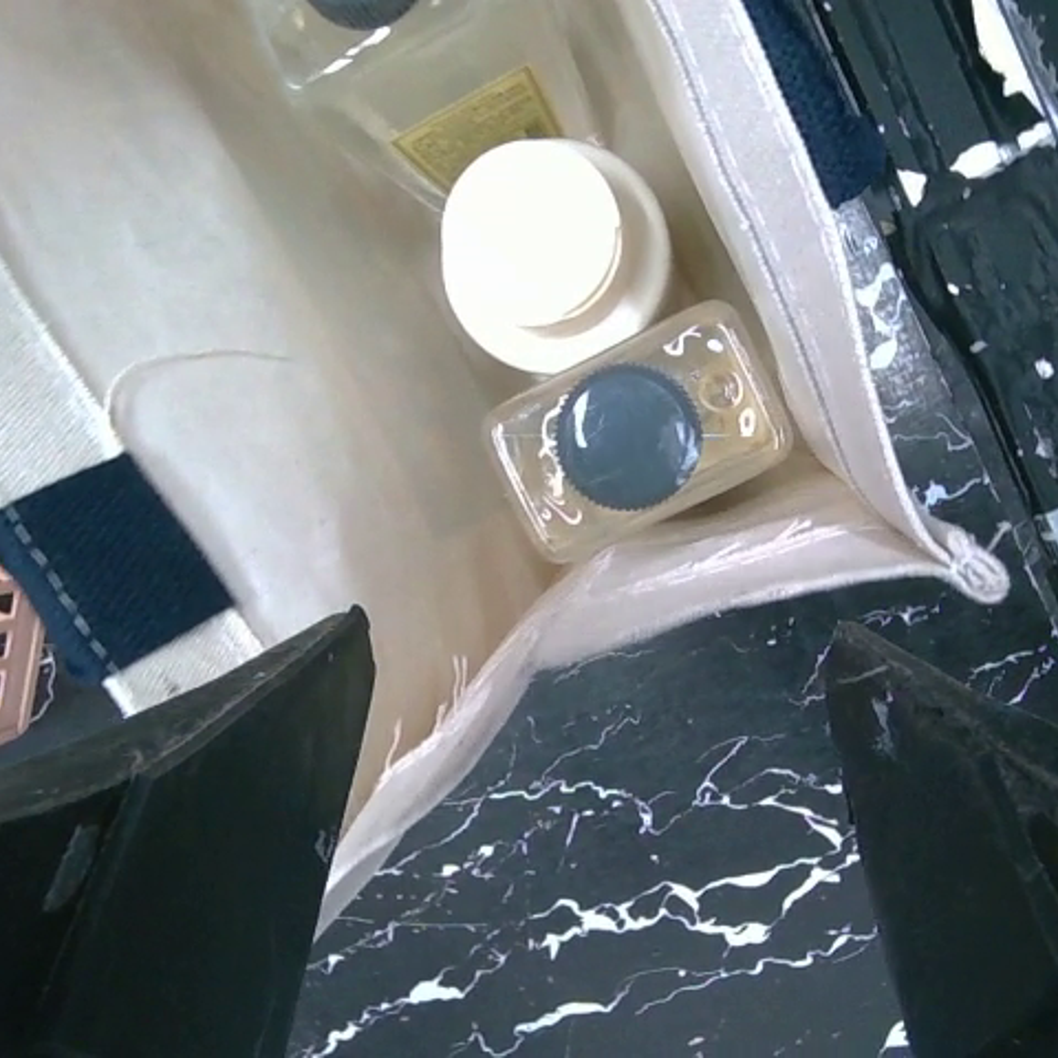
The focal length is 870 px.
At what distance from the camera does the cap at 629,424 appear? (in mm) About 205 millimetres
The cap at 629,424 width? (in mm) About 34 millimetres
